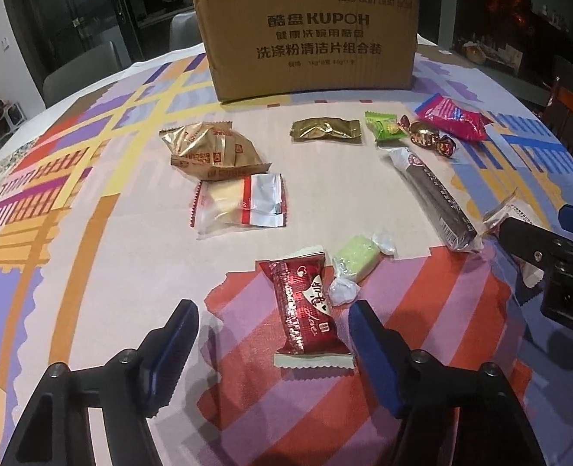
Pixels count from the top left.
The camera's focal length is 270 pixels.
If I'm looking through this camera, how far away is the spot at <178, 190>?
19.1cm
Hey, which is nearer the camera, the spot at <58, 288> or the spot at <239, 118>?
The spot at <58, 288>
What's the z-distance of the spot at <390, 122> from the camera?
20.0cm
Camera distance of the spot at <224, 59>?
22.5cm
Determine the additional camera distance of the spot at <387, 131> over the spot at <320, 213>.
3.0cm
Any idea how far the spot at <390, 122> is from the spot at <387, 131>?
1.3cm
